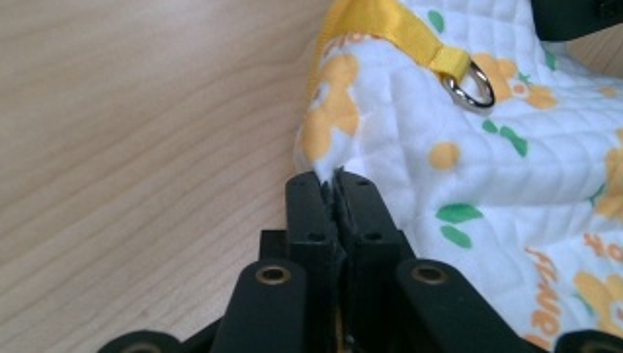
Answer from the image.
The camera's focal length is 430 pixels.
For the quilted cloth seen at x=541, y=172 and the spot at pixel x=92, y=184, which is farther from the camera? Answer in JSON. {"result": "spot at pixel x=92, y=184"}
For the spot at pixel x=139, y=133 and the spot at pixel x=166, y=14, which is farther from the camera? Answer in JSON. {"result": "spot at pixel x=166, y=14"}
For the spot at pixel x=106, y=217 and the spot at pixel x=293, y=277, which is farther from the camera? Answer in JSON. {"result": "spot at pixel x=106, y=217"}
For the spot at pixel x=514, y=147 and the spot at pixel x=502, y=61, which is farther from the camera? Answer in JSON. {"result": "spot at pixel x=502, y=61"}
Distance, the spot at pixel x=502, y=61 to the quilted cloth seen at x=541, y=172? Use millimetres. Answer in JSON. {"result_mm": 55}
